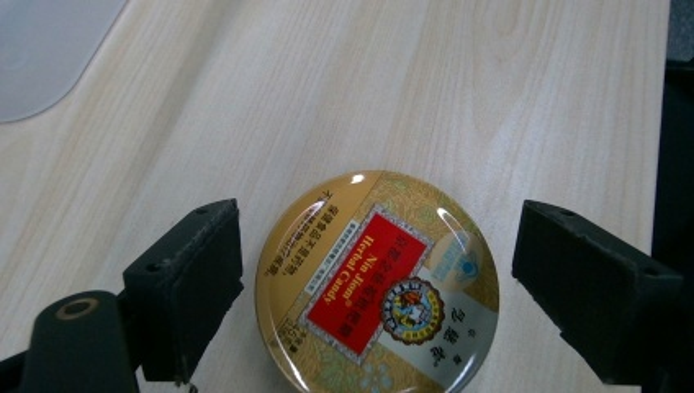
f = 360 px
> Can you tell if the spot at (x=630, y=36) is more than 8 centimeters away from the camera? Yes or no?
yes
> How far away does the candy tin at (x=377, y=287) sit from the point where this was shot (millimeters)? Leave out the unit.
101
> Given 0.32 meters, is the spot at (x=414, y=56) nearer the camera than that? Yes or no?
yes
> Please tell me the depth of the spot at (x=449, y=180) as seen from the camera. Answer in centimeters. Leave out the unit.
13.5
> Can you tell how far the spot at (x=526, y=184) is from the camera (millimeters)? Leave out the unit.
135
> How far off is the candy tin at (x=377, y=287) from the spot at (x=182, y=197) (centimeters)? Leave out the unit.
7.9
